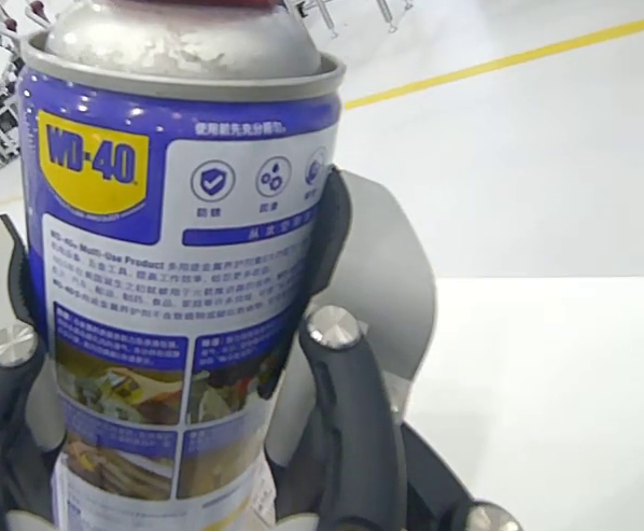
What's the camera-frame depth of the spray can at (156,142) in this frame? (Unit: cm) approx. 7.3 centimetres
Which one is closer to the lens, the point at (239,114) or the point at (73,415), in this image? the point at (239,114)
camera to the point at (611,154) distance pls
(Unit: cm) approx. 169.4 centimetres
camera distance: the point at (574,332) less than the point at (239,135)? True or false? false
